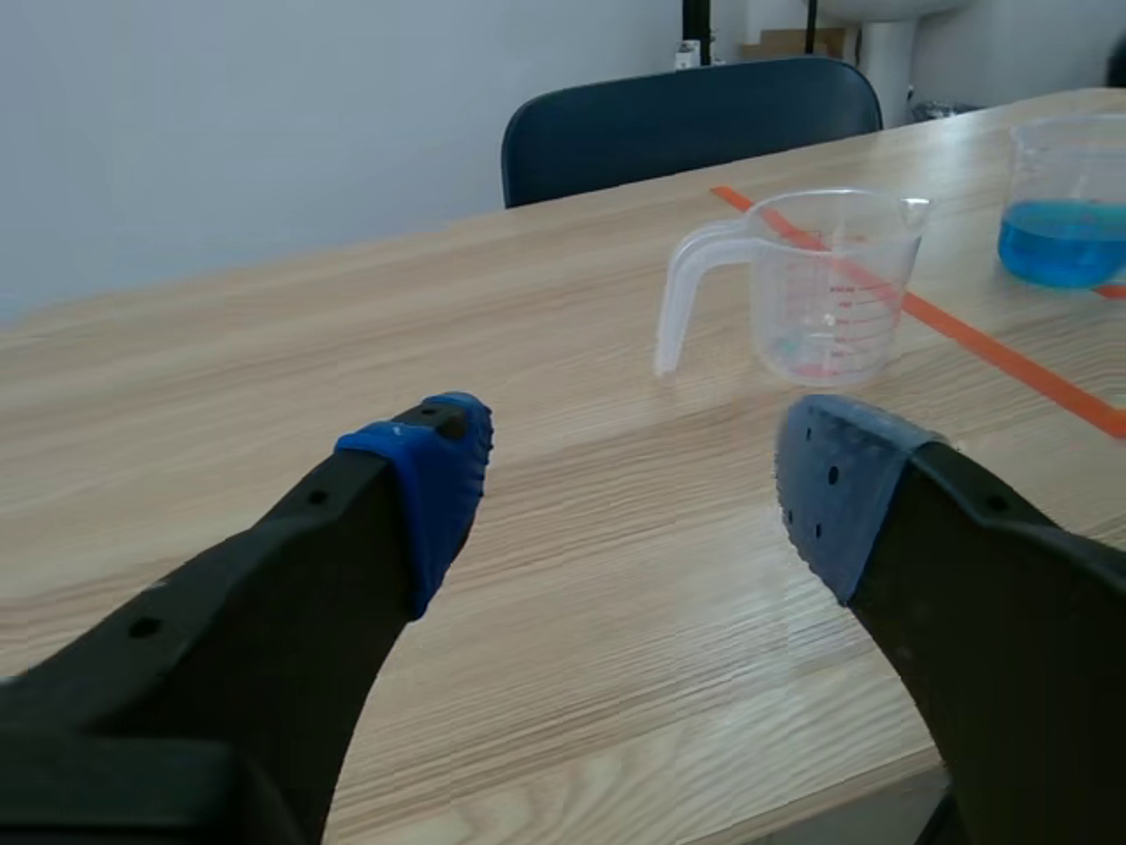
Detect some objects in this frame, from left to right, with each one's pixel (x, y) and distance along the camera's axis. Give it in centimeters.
dark blue chair: [592, 138]; 77.3 cm
clear plastic measuring cup: [831, 270]; 33.2 cm
clear cup with blue liquid: [1065, 215]; 42.0 cm

